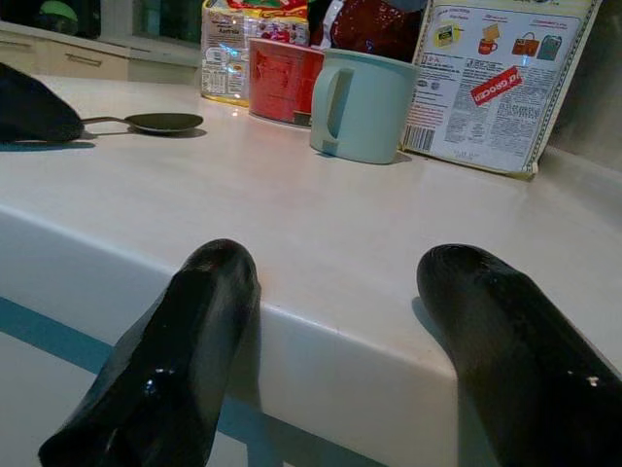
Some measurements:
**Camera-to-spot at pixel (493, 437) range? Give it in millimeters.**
approximately 74 millimetres

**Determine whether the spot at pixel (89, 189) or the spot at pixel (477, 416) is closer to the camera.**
the spot at pixel (477, 416)

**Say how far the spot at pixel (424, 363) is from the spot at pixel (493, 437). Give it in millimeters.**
approximately 21 millimetres

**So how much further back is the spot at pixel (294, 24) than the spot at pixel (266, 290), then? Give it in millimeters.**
approximately 419 millimetres

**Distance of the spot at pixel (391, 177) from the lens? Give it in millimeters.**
approximately 297 millimetres

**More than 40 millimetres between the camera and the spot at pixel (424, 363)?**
yes

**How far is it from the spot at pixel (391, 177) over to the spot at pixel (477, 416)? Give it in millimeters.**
approximately 225 millimetres

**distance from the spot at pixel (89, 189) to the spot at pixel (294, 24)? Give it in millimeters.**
approximately 457 millimetres

